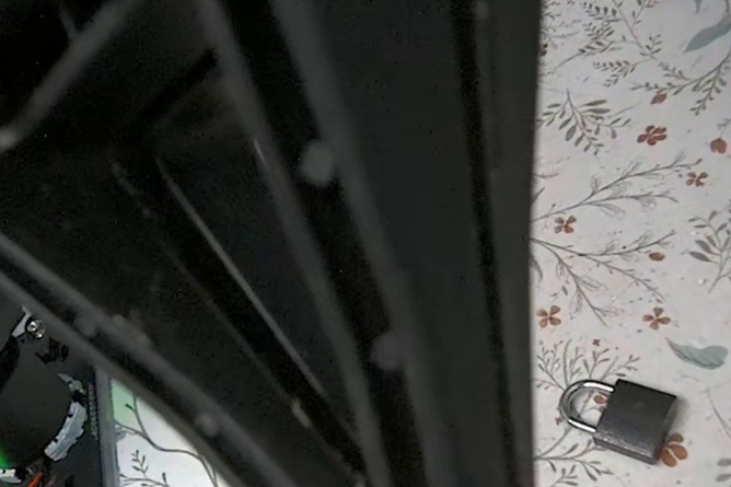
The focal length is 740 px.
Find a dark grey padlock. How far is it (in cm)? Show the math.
Location: (634, 421)
Edge pixels: (560, 396), (667, 430)
Size in the image = √((667 - 560)² + (430 - 396)²) = 112 px
Physical size ≈ 5.4 cm
Depth = focal length · physical size / size in the image = 740 · 5.4 / 112 = 35.7 cm
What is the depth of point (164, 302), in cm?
7.6
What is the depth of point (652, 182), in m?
0.426
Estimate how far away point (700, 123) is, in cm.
44.0
